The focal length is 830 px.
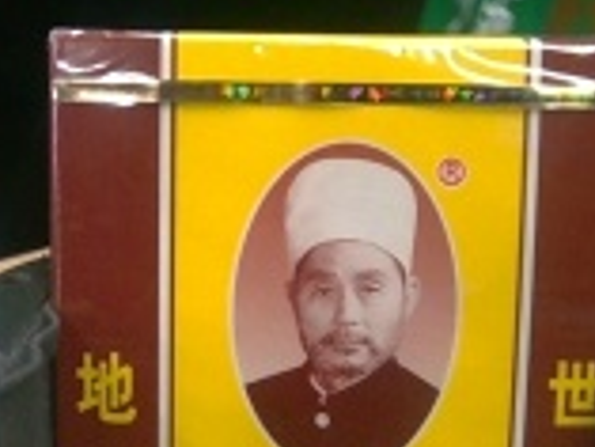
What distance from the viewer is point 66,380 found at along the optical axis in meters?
0.08

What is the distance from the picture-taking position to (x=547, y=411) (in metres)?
0.09

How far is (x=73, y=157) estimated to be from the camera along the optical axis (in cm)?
8.1

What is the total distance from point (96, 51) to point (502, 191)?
0.04 meters

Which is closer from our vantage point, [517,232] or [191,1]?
[517,232]

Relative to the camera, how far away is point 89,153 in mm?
82

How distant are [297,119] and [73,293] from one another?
29 mm

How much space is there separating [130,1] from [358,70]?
1.17 meters

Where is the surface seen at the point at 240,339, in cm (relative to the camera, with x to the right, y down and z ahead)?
(-0.6, 1.2, 8.5)

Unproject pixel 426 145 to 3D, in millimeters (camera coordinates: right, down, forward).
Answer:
(13, -8, 84)

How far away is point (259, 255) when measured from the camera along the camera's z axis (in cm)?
8.4

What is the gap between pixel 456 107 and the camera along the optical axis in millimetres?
84

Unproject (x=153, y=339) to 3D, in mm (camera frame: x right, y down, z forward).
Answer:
(-15, 12, 84)

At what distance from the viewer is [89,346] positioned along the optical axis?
83 mm

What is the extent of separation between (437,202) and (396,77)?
0.043 feet

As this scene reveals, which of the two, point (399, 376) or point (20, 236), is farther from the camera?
point (20, 236)

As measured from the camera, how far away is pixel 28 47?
3.750 feet

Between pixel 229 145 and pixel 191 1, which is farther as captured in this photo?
pixel 191 1

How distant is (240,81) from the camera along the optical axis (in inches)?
3.24

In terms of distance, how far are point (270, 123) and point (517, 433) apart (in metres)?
0.04
